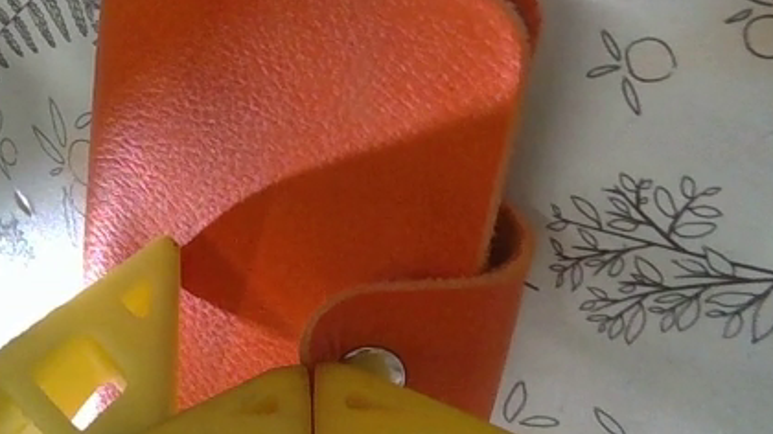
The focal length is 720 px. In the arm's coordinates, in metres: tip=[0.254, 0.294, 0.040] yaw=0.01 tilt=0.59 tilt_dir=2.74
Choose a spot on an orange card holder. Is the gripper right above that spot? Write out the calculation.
Orange card holder: pixel (310, 87)
Going straight down, the gripper lands at: (398, 314)
Gap right in the image ≈ -0.008 m
Gap up in the image ≈ 0.039 m
Image right, in the arm's axes = (cos(yaw), sin(yaw)) = (cos(0.01), sin(0.01)) = (1.000, 0.010)
Image up, in the arm's axes = (-sin(yaw), cos(yaw)) = (-0.010, 1.000)
Move = gap right * image right + gap up * image up = -0.008 * (1.000, 0.010) + 0.039 * (-0.010, 1.000) = (-0.008, 0.039) m
Goal = tip + move = (0.254, 0.294) + (-0.008, 0.039) = (0.246, 0.333) m
Distance to move = sqrt((-0.008)^2 + 0.039^2) = 0.040 m
Lined up (within 0.02 m)? 0.040 >= 0.02, so no
